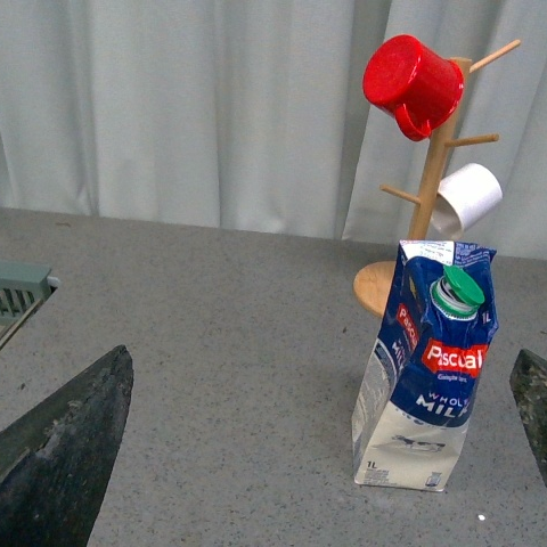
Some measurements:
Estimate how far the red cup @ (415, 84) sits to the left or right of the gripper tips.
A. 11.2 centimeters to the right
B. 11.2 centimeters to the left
A. 11.2 centimeters to the right

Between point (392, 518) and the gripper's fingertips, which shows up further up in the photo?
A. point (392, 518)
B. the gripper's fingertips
B. the gripper's fingertips

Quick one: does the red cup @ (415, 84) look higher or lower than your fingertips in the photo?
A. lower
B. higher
B. higher

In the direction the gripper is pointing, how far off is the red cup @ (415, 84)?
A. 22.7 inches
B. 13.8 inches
B. 13.8 inches

